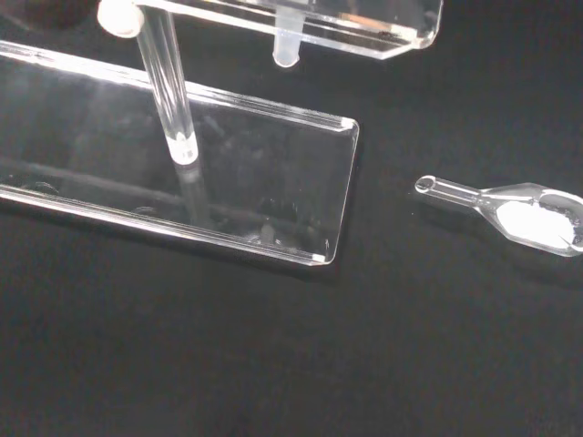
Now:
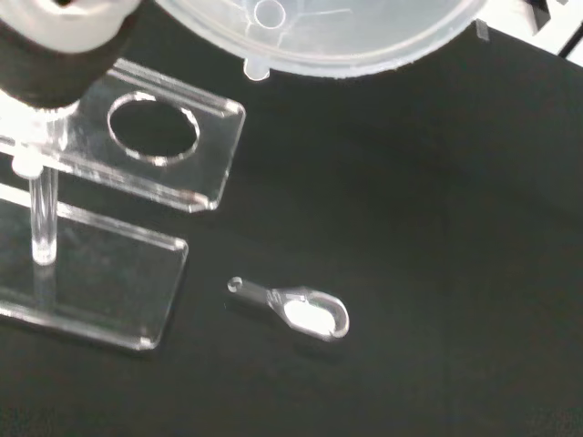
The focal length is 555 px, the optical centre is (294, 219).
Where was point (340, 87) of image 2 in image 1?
out of view
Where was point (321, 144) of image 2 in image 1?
out of view
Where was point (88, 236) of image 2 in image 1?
[235, 125]
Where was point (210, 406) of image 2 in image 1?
[408, 340]
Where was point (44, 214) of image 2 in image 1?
[172, 99]
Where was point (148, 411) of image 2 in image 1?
[329, 347]
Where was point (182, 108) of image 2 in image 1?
out of view
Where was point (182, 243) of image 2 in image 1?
[351, 122]
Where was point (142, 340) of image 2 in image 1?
[312, 256]
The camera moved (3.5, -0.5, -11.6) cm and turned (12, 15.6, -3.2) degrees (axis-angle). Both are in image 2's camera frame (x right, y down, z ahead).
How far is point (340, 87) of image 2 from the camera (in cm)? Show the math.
Match in image 1: out of view, so can't triangulate
Depth ~ 64.4 cm
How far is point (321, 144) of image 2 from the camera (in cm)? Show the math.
Match in image 1: out of view, so can't triangulate
Depth ~ 58.5 cm
